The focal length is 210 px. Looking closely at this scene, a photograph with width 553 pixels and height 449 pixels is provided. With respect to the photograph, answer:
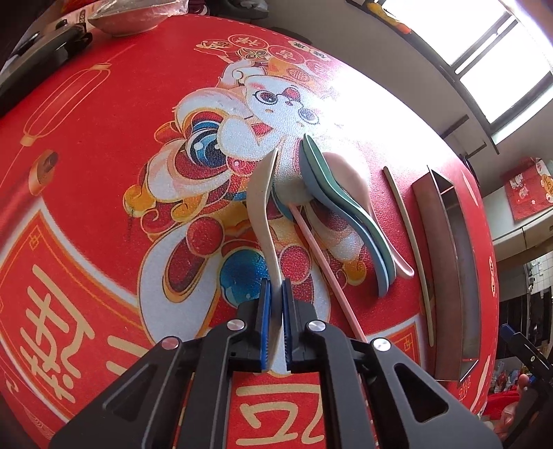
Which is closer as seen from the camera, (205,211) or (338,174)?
(205,211)

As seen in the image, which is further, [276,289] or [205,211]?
[205,211]

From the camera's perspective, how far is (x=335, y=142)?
21.5 centimetres

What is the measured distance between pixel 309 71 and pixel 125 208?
331mm

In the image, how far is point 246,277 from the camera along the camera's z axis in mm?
133

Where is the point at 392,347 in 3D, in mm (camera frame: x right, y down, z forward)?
(44, 44, 62)

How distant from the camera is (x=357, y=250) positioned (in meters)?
0.172

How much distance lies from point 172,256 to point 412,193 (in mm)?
288

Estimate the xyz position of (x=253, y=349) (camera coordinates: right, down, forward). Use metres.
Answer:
(-0.008, 0.045, 0.071)

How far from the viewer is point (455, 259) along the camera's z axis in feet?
0.565

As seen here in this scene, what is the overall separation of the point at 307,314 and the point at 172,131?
168mm

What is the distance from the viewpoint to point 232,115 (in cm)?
17.8

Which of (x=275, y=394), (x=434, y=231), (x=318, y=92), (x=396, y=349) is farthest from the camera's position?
(x=318, y=92)

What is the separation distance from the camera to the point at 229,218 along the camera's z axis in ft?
0.468

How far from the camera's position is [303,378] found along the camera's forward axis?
119mm

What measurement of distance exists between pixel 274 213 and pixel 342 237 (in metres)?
0.061

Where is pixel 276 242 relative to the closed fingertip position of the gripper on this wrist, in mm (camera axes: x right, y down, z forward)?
(2, -26, 18)

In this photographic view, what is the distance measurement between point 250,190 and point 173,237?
0.057 m

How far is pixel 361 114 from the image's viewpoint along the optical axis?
0.271m

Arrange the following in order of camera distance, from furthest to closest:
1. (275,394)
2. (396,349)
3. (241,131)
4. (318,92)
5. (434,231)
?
1. (318,92)
2. (434,231)
3. (241,131)
4. (275,394)
5. (396,349)

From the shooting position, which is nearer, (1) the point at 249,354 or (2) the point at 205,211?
(1) the point at 249,354

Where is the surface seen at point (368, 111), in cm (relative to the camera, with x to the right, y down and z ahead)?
(15.5, -19.7, 28.9)

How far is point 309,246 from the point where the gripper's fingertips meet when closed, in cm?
4.3

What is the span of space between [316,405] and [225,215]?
0.506 ft

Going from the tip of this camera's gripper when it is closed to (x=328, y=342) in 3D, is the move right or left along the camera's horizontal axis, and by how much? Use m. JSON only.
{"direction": "right", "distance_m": 0.020}

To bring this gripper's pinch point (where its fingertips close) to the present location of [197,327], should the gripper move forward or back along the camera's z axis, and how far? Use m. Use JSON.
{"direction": "back", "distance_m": 0.020}

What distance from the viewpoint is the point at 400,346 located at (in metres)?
0.154
